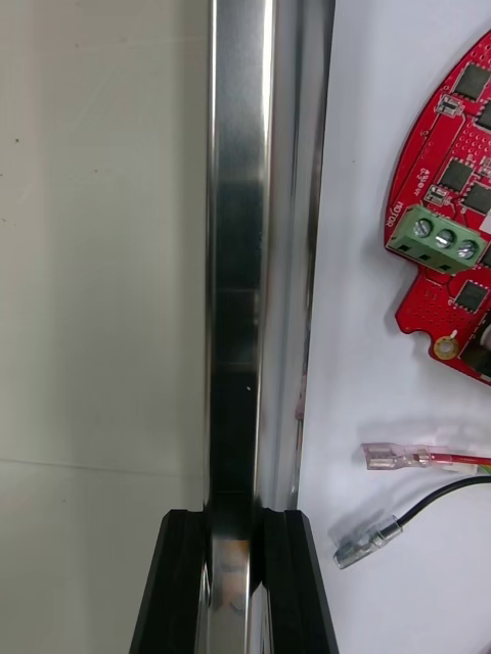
Distance of the point at [24, 146] from the lens? (Unit: mm) 97 millimeters.
How far into the scene is the metal tray @ [239, 254], counting from the camera? (Unit: mm) 69 millimeters.
Say whether the point at [230, 136] is located less than 81 millimeters from the camera that shot this. Yes.
What's the camera depth reading for the point at [190, 525]? (Unit: mm) 88 millimeters.
please estimate depth for the point at [422, 200]
(Unit: mm) 91 millimeters.
